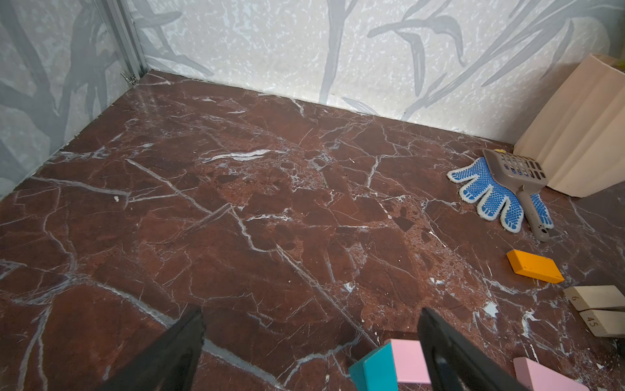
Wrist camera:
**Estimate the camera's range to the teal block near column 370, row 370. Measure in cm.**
17.0 cm or so.

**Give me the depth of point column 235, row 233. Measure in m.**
Approximately 0.255 m.

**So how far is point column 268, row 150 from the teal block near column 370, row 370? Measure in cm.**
About 29.1 cm apart.

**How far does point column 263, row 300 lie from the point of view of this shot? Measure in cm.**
21.7 cm.

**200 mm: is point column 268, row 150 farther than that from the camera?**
Yes.

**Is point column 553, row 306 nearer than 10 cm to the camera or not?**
No.

